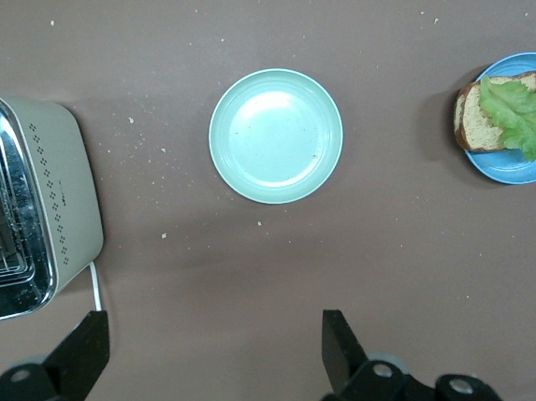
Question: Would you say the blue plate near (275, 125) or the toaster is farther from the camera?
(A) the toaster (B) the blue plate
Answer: (B)

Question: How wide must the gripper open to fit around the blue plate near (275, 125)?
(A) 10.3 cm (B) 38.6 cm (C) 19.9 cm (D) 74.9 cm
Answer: (C)

